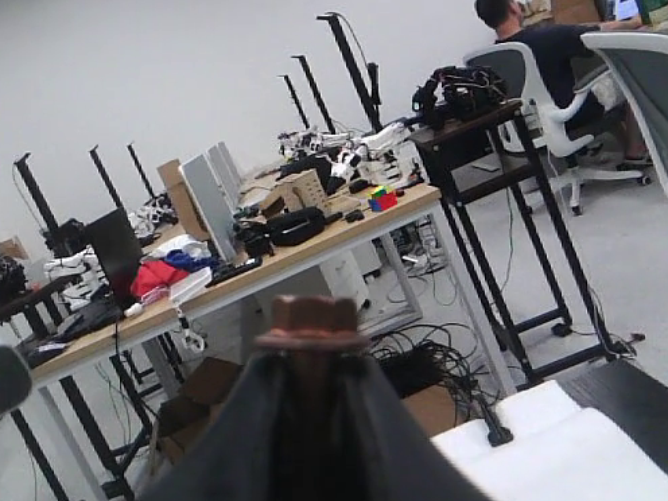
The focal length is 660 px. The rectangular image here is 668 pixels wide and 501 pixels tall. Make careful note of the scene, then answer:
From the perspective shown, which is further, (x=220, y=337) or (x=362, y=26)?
(x=362, y=26)

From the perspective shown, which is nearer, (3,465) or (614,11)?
(3,465)

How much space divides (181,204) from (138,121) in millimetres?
2947

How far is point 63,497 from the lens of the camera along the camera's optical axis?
2.583 meters

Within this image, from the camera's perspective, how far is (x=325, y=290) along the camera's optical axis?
3.218 m

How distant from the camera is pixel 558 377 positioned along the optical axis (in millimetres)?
2117

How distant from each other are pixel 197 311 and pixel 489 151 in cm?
104.3

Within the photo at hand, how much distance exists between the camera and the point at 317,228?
185.7cm

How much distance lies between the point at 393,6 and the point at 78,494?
11.854 ft

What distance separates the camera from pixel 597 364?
7.059ft

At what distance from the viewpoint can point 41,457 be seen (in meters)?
2.561

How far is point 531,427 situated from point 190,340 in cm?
125.9

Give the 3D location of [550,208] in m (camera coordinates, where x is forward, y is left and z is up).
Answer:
(2.019, -0.651, 0.129)

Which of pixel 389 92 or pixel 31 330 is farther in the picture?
pixel 389 92

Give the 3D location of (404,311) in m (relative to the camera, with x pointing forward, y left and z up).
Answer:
(3.164, -0.335, -0.290)

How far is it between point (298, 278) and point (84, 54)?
2.627m

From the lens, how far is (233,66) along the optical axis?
467.6cm

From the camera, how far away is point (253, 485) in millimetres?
78

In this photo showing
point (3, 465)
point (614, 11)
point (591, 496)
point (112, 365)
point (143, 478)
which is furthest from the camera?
point (614, 11)

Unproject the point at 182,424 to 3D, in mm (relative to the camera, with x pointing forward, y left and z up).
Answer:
(2264, 514, -589)

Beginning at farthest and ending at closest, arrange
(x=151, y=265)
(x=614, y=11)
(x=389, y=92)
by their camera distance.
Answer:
(x=389, y=92), (x=614, y=11), (x=151, y=265)

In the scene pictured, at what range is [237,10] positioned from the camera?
459.4 centimetres

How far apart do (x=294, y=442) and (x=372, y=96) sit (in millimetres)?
2058
